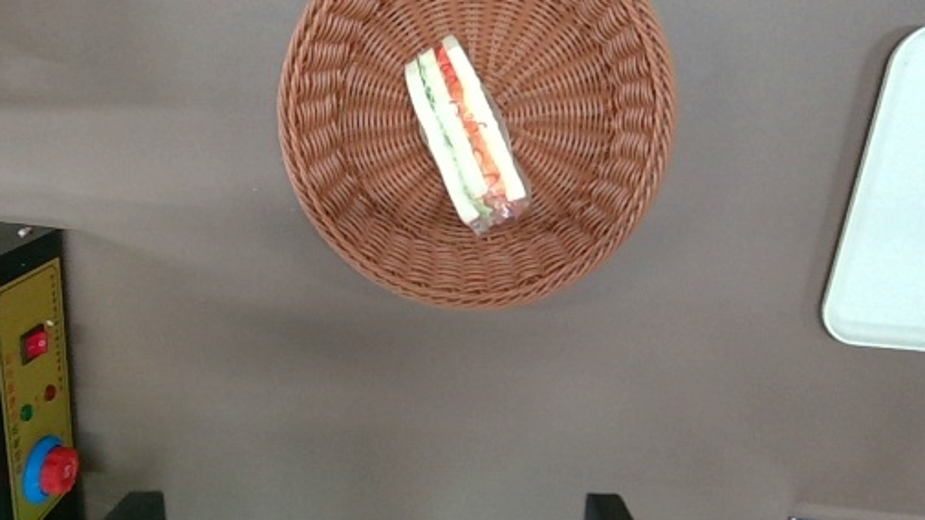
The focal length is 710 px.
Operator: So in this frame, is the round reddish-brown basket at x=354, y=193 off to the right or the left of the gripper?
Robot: Left
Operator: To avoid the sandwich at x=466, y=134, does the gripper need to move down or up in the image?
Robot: Down
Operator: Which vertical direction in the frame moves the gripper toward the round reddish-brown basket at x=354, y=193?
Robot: Up
